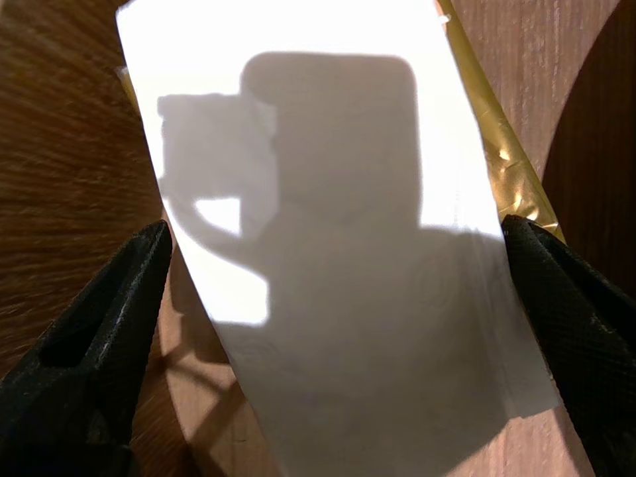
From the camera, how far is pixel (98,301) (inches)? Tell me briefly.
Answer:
I'd estimate 3.2 inches.
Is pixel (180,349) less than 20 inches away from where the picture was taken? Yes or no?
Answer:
Yes.
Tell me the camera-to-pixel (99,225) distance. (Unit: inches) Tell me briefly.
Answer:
I'd estimate 5.6 inches.
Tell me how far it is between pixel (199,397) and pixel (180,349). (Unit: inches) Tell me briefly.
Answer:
Close to 0.9 inches.
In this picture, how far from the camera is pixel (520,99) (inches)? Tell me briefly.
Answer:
The camera is 6.4 inches from pixel (520,99).
